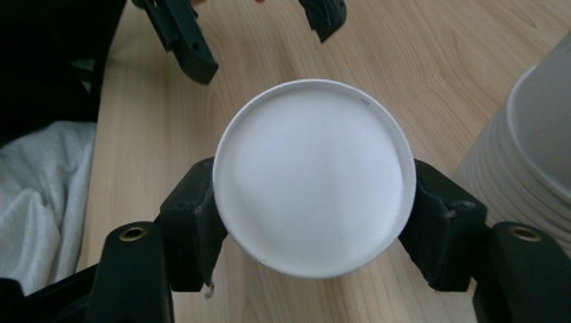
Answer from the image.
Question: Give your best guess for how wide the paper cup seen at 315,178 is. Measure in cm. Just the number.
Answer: 5.4

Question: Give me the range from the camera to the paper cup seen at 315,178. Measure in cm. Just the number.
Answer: 8.1

